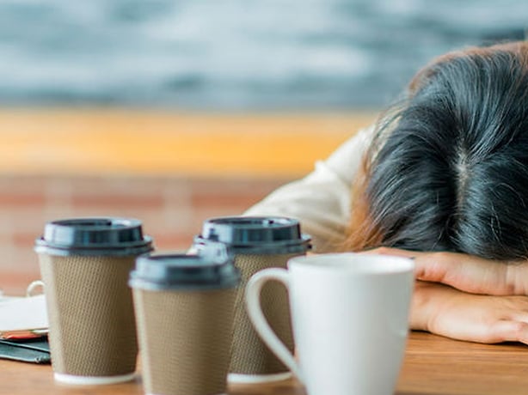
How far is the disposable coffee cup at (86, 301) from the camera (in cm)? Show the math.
Endpoints: (94, 218), (94, 384)
True span ≈ 12.4 cm
Span in the image = 384 - 218 = 166 px
Focal length ≈ 1840 px
Distance from the camera = focal length × true span / span in the image = 1840 × 12.4 / 166 = 137.4 cm
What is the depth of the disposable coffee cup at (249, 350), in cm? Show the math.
Endpoints: (254, 216), (254, 382)
True span ≈ 12.6 cm
Span in the image = 382 - 216 = 166 px
Distance from the camera = focal length × true span / span in the image = 1840 × 12.6 / 166 = 139.7 cm
